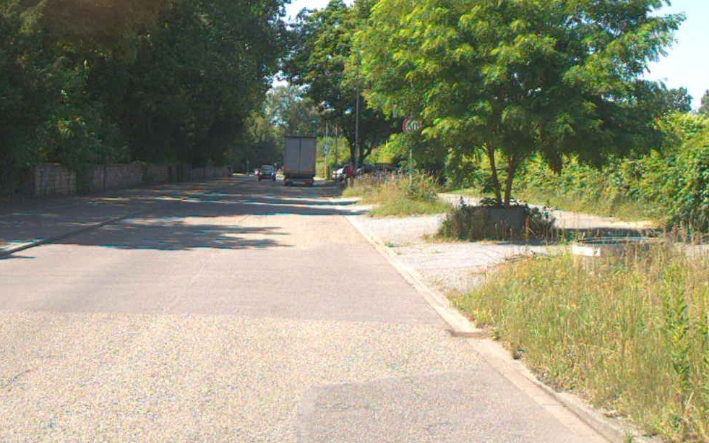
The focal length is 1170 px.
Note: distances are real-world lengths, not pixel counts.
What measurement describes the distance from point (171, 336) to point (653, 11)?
1636 centimetres

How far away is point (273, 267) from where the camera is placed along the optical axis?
18149 millimetres

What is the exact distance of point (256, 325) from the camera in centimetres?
1112

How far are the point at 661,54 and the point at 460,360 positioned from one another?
14.9 meters

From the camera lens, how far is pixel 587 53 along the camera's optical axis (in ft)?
76.5

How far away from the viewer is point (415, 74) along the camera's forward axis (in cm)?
2384

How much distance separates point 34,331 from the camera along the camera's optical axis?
10196 mm

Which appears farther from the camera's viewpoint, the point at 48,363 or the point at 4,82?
the point at 4,82

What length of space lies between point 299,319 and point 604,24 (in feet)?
44.6

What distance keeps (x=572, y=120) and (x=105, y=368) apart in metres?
15.4

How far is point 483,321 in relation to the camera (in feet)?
38.9

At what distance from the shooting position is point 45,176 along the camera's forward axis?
4254 centimetres

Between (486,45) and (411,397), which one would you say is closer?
(411,397)

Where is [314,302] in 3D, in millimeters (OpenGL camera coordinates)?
(-460, -885, -13477)

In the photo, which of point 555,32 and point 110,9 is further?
point 110,9

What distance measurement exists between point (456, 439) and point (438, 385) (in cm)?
161

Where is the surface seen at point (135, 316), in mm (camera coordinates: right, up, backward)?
(-2170, -903, -11510)

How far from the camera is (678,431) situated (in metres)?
6.36

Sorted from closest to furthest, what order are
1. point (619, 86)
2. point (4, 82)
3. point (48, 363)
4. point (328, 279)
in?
1. point (48, 363)
2. point (328, 279)
3. point (619, 86)
4. point (4, 82)

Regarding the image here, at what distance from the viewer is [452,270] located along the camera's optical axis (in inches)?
724

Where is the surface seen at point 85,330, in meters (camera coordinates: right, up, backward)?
(-2.42, -0.93, -10.44)

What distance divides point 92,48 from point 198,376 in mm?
38356

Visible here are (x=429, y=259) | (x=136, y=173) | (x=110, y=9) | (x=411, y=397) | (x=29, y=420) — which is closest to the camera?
(x=29, y=420)
